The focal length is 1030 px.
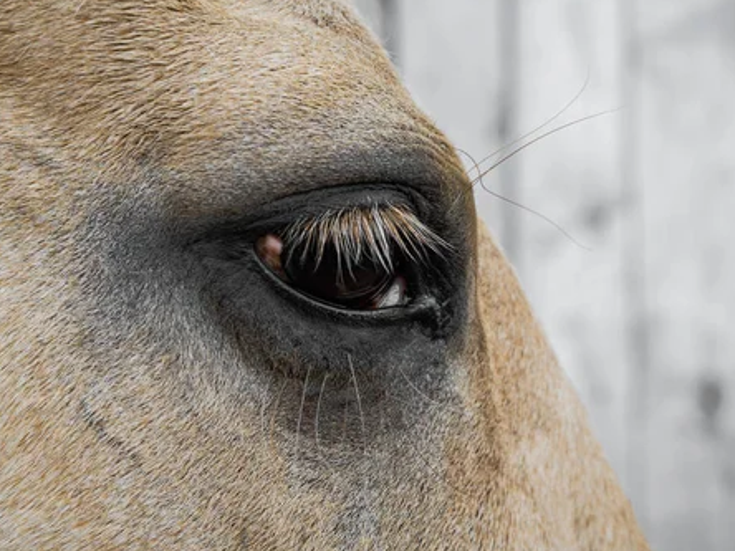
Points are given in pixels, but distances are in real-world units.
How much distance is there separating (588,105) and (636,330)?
558 millimetres

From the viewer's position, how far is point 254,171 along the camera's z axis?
982 millimetres

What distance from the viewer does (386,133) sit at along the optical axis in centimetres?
102

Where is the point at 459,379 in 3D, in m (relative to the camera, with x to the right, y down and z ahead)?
(0.10, 0.11, 1.13)

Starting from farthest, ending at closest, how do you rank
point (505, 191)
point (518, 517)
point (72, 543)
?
point (505, 191) > point (518, 517) > point (72, 543)

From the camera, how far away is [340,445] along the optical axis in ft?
3.40

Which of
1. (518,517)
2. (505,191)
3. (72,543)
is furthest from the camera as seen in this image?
(505,191)

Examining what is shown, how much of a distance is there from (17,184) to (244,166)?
0.21 meters

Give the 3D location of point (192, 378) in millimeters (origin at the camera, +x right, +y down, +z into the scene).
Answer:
(-167, 98, 981)

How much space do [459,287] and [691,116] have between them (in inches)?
63.0

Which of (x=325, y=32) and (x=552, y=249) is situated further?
(x=552, y=249)

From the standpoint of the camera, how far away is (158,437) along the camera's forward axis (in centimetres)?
96

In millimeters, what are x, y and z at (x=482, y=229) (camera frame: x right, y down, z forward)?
(144, -58, 1284)

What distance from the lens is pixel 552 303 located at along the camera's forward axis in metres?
2.48

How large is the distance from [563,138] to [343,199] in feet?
5.19

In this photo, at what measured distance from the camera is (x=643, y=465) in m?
2.52

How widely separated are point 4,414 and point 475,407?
19.5 inches

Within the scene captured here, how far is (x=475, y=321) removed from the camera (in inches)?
45.5

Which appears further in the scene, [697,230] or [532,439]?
[697,230]

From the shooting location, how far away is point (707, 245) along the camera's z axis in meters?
2.52

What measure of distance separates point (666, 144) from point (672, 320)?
1.41ft

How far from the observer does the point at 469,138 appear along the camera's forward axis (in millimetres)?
2433
